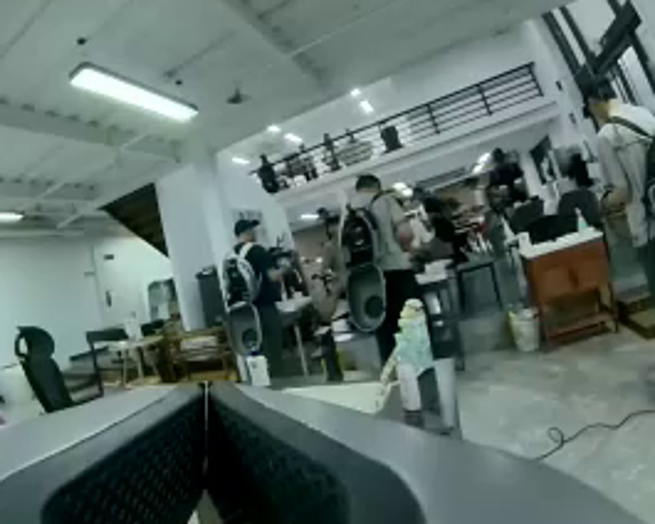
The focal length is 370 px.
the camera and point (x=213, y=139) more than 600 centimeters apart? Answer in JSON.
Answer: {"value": false}
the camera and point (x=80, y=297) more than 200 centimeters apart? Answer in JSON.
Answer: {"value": true}
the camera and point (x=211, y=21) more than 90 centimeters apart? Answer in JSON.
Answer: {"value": true}
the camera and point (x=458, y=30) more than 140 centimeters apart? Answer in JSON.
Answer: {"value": true}
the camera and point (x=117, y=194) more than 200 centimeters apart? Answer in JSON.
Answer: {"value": true}
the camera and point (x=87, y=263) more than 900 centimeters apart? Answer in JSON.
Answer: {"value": false}
